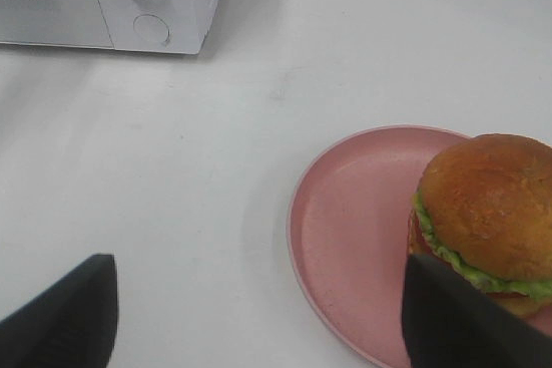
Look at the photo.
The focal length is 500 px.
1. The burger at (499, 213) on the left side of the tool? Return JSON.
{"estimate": false}
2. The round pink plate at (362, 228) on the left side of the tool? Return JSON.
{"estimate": false}
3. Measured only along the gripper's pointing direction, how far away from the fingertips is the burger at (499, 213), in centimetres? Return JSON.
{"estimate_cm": 14.9}
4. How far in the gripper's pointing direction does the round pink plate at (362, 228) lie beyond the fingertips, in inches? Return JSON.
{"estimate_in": 9.4}
